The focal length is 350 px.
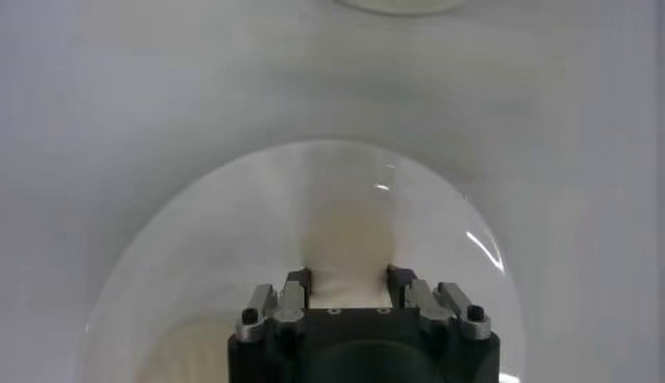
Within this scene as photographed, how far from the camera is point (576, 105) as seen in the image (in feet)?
1.08

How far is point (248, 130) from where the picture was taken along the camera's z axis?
0.26 m

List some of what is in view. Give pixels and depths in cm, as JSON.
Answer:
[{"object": "plate", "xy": [209, 250], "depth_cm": 25.0}]

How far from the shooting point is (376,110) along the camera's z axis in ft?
0.92

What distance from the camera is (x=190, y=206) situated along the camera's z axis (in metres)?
0.24

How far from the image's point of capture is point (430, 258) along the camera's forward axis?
0.934 feet

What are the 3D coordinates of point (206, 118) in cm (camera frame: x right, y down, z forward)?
(-9.4, -5.6, 24.9)

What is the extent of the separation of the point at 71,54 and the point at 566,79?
1.350ft

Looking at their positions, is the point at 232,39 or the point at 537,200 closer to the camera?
the point at 232,39

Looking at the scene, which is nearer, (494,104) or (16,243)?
(16,243)

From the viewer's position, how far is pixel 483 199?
0.998ft

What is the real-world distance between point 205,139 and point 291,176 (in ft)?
0.22

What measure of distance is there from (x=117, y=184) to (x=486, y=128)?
0.976 feet

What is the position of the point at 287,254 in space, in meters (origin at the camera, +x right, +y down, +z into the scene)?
(-0.038, 0.046, 0.268)

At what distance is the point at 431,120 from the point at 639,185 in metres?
0.24

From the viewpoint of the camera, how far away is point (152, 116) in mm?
240

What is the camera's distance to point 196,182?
0.803 ft
